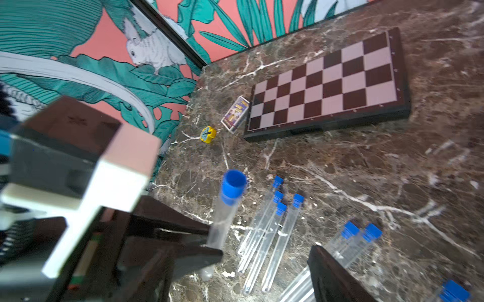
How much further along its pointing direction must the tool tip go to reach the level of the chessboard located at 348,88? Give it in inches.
about 9.3 in
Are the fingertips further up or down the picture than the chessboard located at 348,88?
down
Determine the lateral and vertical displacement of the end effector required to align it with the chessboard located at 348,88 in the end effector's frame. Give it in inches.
right: 7.0 in and up: 2.2 in
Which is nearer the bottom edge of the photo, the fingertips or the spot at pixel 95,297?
the spot at pixel 95,297
